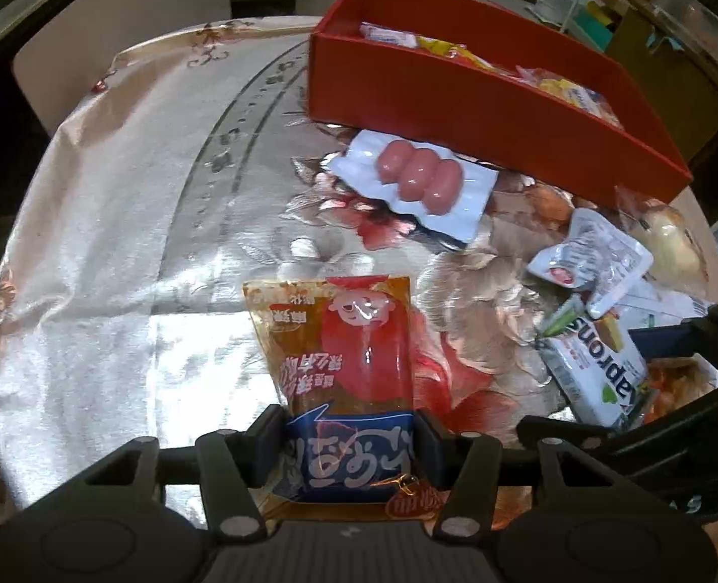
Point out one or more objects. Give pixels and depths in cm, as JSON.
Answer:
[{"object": "shiny floral tablecloth", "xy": [94, 260], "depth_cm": 17.2}, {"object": "red box", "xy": [472, 104], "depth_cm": 19.9}, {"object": "red-and-blue snack packet", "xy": [341, 341], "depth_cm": 14.3}, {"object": "sausage pack", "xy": [417, 180], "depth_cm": 20.2}]

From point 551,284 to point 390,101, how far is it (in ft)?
0.480

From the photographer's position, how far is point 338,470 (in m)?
0.120

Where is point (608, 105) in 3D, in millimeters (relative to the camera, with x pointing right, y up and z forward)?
(219, 170, 246)

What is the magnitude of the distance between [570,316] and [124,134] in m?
0.309

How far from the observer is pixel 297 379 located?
0.135 meters

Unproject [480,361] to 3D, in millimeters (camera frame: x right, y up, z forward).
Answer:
(60, -34, 175)

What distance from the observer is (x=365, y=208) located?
204mm

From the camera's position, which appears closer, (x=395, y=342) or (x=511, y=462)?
(x=511, y=462)

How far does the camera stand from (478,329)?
7.16 inches

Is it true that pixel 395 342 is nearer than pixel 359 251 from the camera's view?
Yes

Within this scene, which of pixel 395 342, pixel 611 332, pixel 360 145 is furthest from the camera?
pixel 360 145

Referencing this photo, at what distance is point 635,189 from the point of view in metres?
0.213

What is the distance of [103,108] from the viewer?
0.201m

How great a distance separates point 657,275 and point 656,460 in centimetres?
16.6

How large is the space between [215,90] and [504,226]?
22.9 centimetres

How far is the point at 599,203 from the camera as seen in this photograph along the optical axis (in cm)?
23.8

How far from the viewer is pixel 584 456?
7.5 cm
